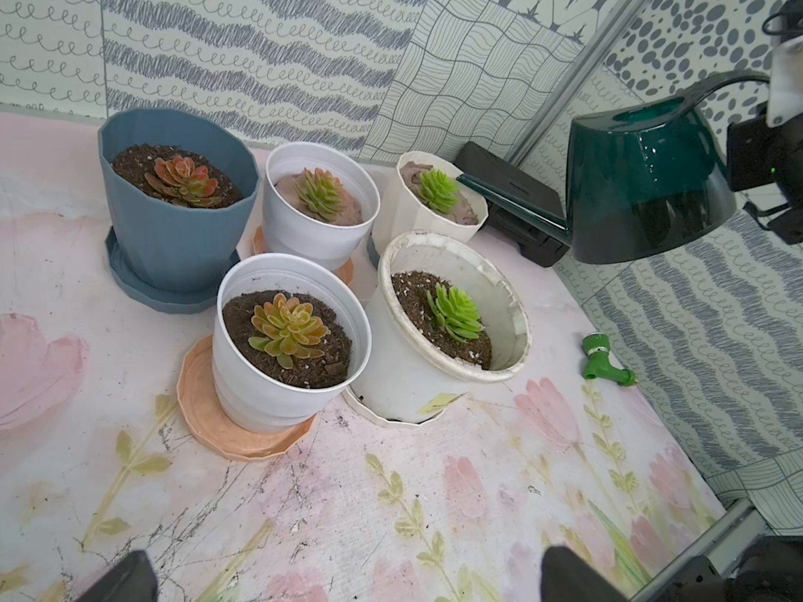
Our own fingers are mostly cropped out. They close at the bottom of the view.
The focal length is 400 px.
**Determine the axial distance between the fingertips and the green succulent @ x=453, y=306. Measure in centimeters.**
Roughly 31.2cm.

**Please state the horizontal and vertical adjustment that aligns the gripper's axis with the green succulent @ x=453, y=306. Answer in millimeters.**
Move 105mm right and 63mm down.

